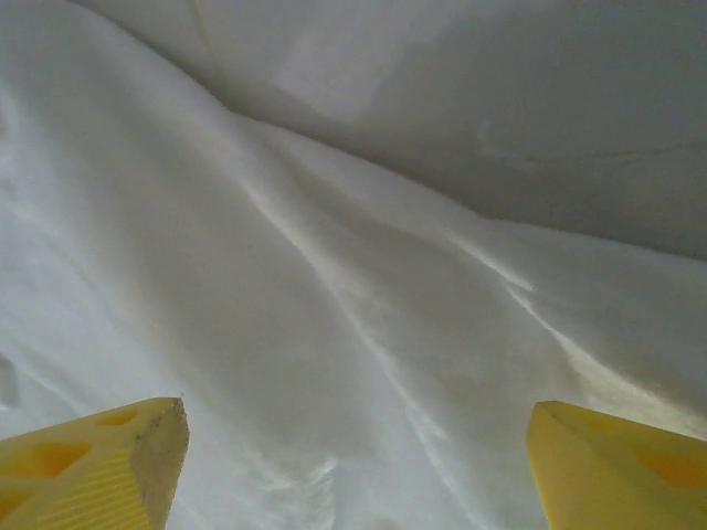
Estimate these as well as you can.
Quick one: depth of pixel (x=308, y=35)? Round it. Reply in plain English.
Roughly 8 cm.

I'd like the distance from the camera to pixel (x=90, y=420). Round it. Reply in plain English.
Pixel (x=90, y=420) sits about 8 cm away.

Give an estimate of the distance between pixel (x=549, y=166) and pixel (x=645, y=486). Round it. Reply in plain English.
Straight line: 5 cm.

